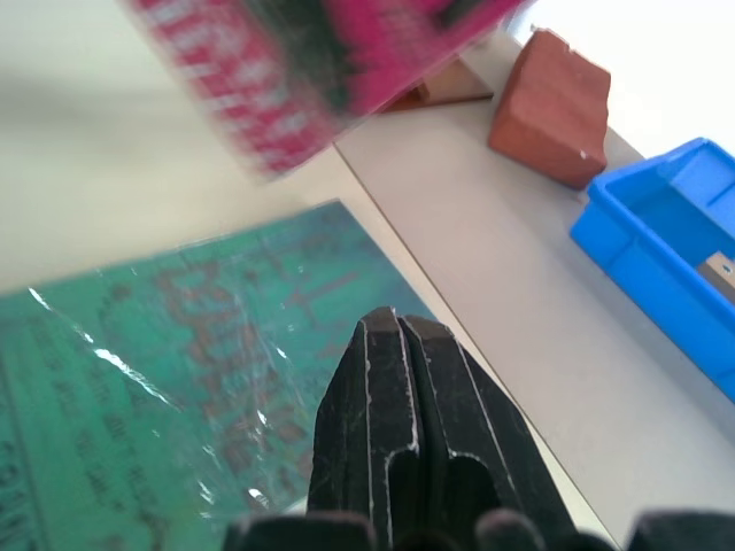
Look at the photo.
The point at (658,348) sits 0.384 m from the camera.
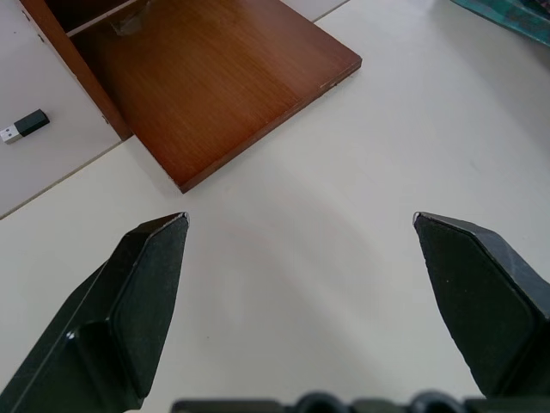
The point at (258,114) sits 0.245 m from the camera.
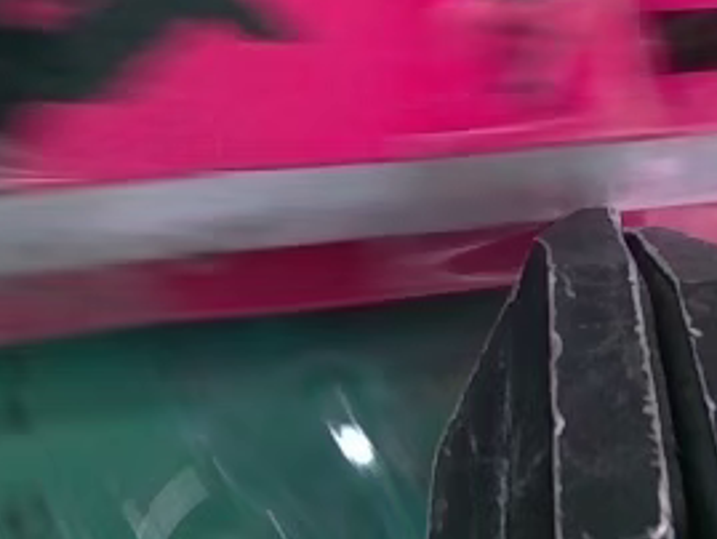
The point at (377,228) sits 0.102 m from the camera.
